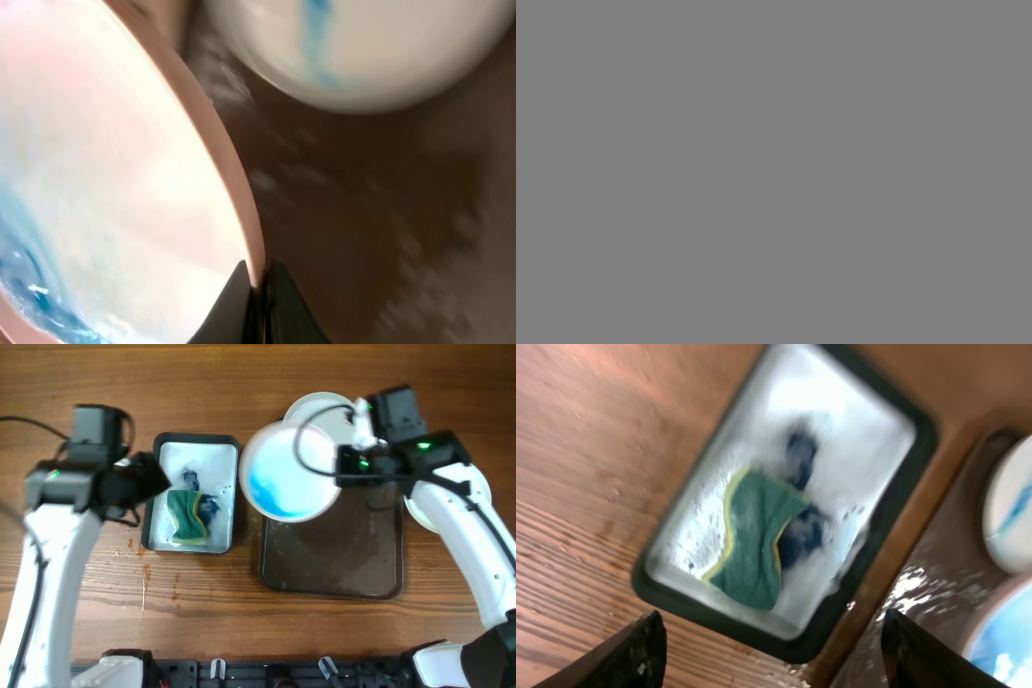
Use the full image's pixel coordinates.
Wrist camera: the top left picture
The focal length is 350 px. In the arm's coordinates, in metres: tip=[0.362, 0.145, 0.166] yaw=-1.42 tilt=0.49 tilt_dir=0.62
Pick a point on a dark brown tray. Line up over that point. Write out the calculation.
Dark brown tray: at (426, 193)
Where the gripper would land: (317, 195)
Offset right in the picture ≈ 0.076 m
Offset up in the picture ≈ 0.004 m
Picture right, in the arm's axes = (cos(yaw), sin(yaw)) = (cos(-1.42), sin(-1.42)) = (0.150, -0.989)
Picture up, in the arm's axes = (-sin(yaw), cos(yaw)) = (0.989, 0.150)
Move = offset right × picture right + offset up × picture up = 0.076 × (0.150, -0.989) + 0.004 × (0.989, 0.150) = (0.015, -0.075) m
New position = tip + move = (0.362, 0.145) + (0.015, -0.075) = (0.377, 0.070) m
Distance to move = √(0.015² + (-0.075)²) = 0.076 m
Lined up before the move (within 0.02 m)? 0.076 ≥ 0.02, so no
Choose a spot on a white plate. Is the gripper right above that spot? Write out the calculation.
White plate: at (80, 172)
Where the gripper would land: (317, 195)
Offset right in the picture ≈ -0.081 m
Offset up in the picture ≈ 0.024 m
Picture right, in the arm's axes = (cos(yaw), sin(yaw)) = (cos(-1.42), sin(-1.42)) = (0.150, -0.989)
Picture up, in the arm's axes = (-sin(yaw), cos(yaw)) = (0.989, 0.150)
Move = offset right × picture right + offset up × picture up = -0.081 × (0.150, -0.989) + 0.024 × (0.989, 0.150) = (0.012, 0.084) m
New position = tip + move = (0.362, 0.145) + (0.012, 0.084) = (0.374, 0.229) m
Distance to move = √(0.012² + 0.084²) = 0.085 m
Lined up (within 0.02 m)? 0.085 ≥ 0.02, so no
